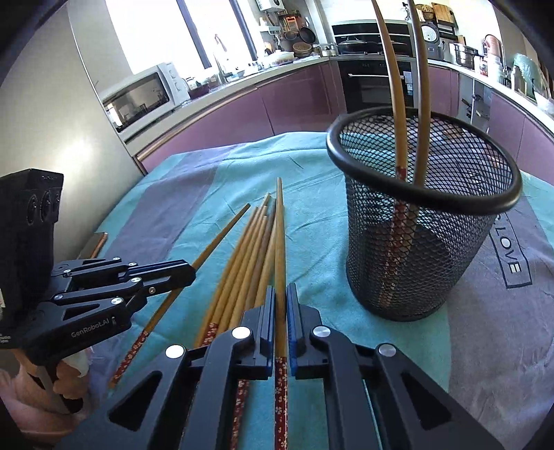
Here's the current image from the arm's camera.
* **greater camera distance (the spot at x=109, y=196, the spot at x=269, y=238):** spot at x=109, y=196
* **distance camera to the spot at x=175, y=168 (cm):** 37
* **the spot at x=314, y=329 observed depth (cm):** 8
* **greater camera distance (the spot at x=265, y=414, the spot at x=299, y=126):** spot at x=299, y=126
